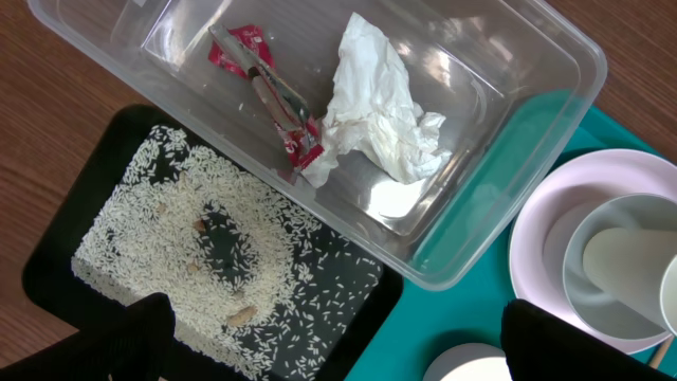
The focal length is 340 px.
Check whether the distance from the camera to the spot at 638,33 is below 210 mm. Yes or no? -> No
Check whether the distance from the camera to the spot at 585,169 is below 700 mm. Yes or no? -> Yes
Check whether the distance from the camera to the spot at 196,51 is below 190 mm. Yes or no? -> No
Check whether the distance from the camera to the spot at 552,150 is below 90 mm. Yes or no? -> No
